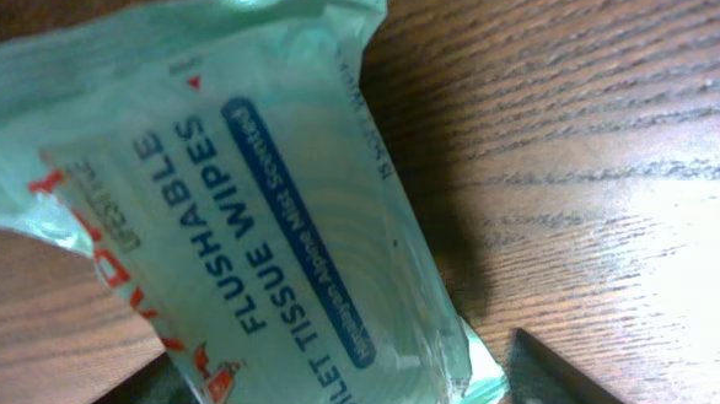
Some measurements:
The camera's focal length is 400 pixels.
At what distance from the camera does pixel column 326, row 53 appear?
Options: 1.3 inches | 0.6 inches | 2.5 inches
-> 2.5 inches
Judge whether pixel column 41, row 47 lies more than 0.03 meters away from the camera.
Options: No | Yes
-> Yes
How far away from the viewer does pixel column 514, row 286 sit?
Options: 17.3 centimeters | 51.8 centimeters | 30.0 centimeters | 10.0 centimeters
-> 10.0 centimeters
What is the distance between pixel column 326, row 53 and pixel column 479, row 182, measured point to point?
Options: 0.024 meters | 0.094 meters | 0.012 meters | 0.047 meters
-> 0.047 meters
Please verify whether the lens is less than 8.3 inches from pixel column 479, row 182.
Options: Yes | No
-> Yes
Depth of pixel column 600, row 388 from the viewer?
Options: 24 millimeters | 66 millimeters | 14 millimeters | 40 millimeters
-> 66 millimeters
